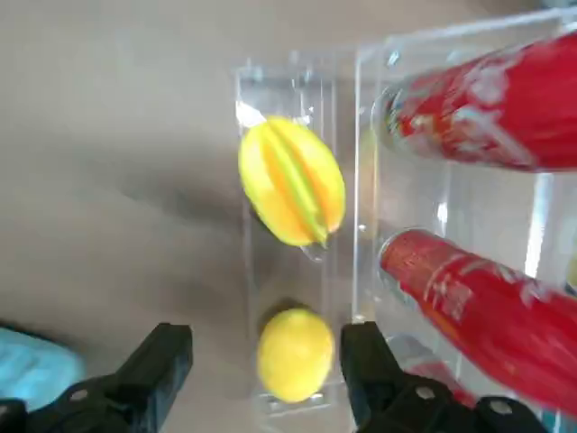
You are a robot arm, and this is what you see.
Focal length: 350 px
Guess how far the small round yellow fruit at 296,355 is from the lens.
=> About 286 millimeters.
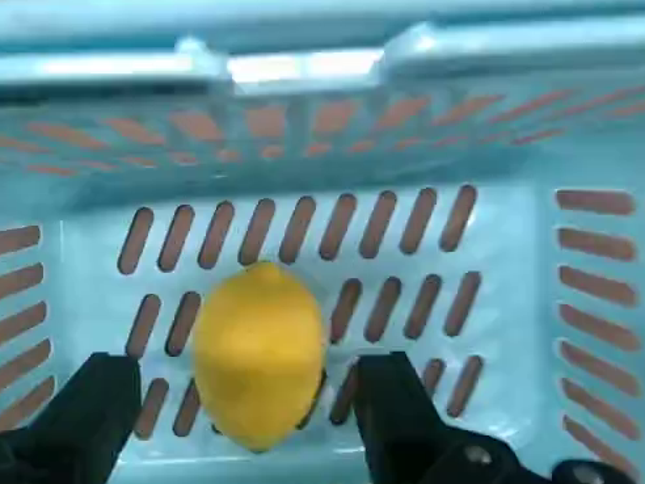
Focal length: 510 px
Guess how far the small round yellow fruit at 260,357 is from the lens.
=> About 222 millimeters.
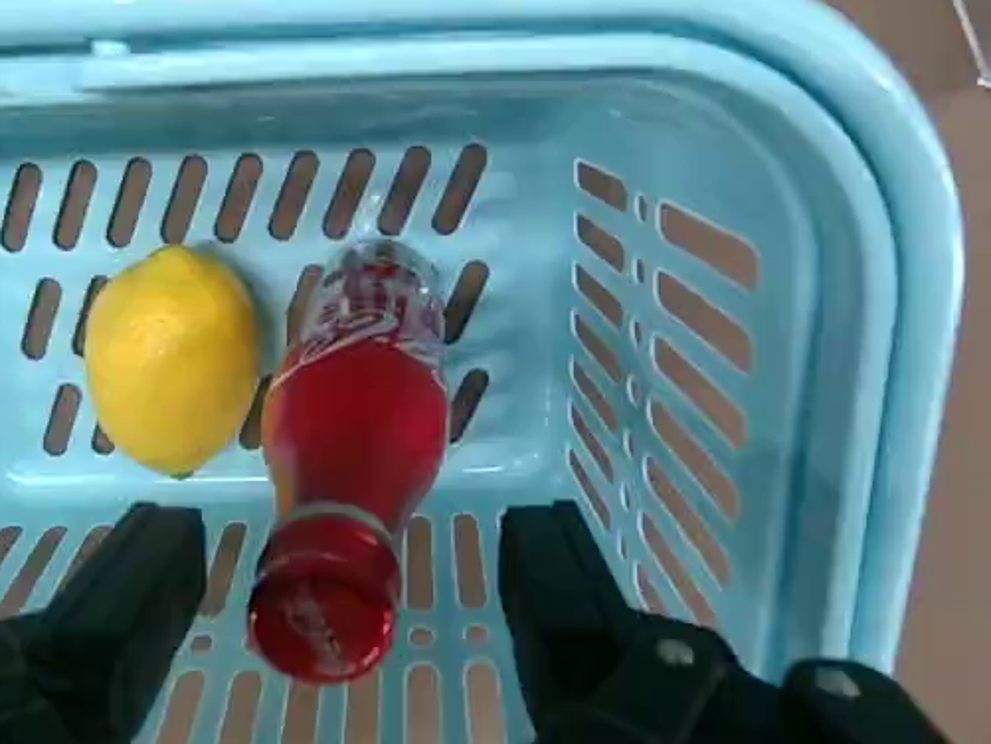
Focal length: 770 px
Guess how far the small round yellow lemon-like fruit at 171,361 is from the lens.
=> About 265 millimeters.
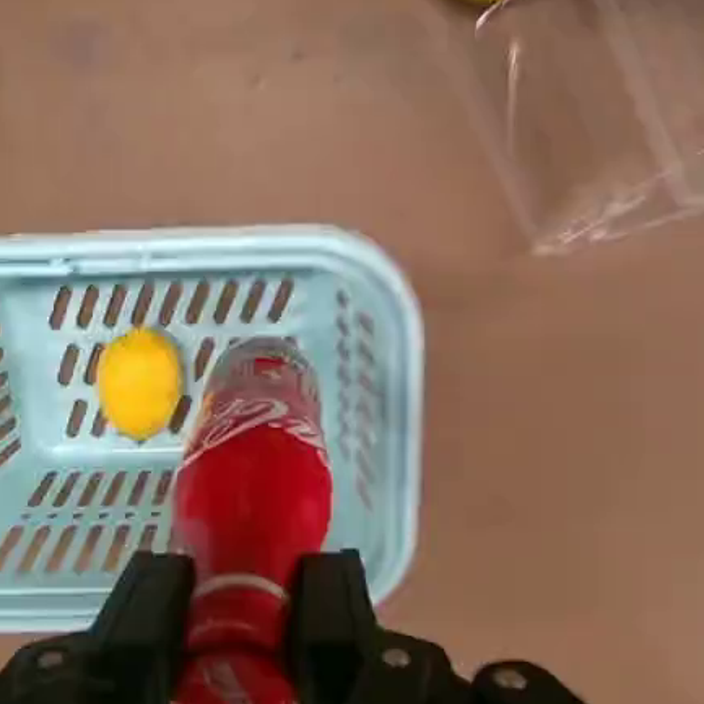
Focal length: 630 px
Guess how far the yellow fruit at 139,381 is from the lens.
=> About 459 millimeters.
